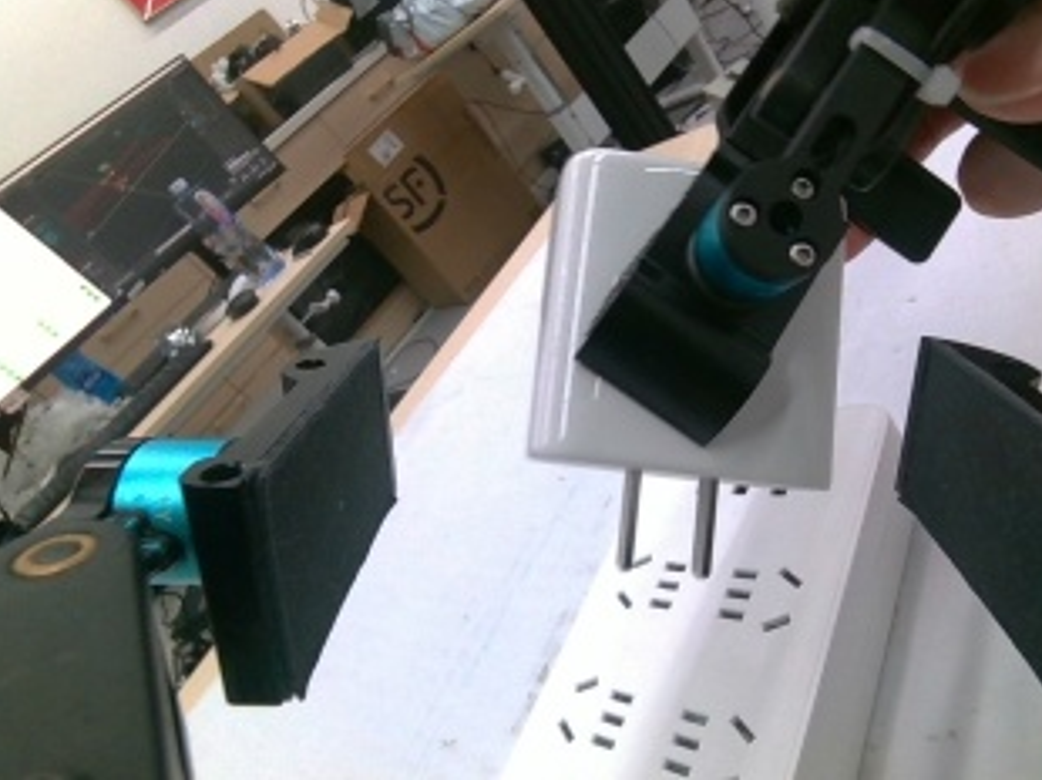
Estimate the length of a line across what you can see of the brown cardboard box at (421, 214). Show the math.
Actual span ≈ 57.7 cm
Opposite edges: (380, 250), (495, 151)
Apparent span = √((495 − 380)² + (250 − 151)²) = 152 px
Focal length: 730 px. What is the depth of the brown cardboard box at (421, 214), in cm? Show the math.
Distance from the camera = focal length × actual span / apparent span = 730 × 57.7 / 152 = 277.1 cm
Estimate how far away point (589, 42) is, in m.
1.355
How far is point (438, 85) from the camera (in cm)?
266.2
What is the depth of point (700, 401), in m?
0.101
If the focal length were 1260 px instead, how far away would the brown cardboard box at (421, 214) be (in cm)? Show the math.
Distance from the camera = focal length × actual span / apparent span = 1260 × 57.7 / 152 = 478.3 cm
